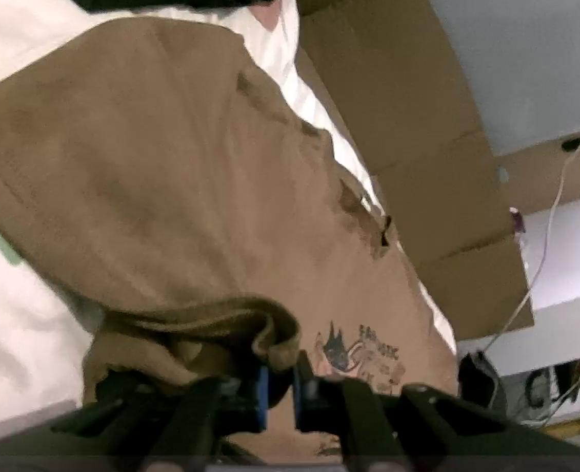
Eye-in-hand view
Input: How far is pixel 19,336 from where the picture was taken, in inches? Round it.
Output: 4in
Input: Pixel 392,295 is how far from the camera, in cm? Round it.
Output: 47cm
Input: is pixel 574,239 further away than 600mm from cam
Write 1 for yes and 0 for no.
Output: 1
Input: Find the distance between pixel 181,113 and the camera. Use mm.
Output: 176mm
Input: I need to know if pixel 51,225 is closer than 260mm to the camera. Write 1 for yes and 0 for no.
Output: 1
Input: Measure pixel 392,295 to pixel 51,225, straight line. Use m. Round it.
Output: 0.42m
